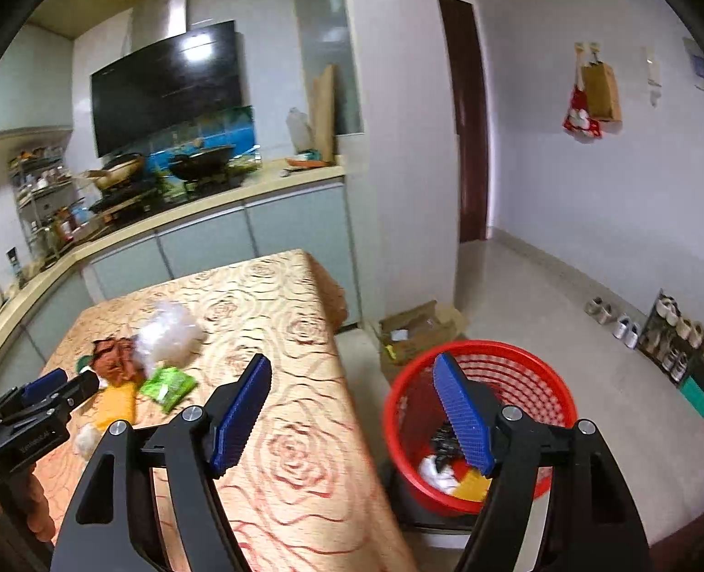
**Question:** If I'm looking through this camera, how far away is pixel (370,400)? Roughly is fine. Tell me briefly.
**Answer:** Seen from the camera, pixel (370,400) lies at a depth of 40 in.

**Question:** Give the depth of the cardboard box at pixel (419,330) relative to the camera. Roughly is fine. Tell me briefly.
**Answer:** The depth of the cardboard box at pixel (419,330) is 39 in.

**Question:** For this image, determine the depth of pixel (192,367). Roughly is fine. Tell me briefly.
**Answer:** Pixel (192,367) is at a depth of 13 in.

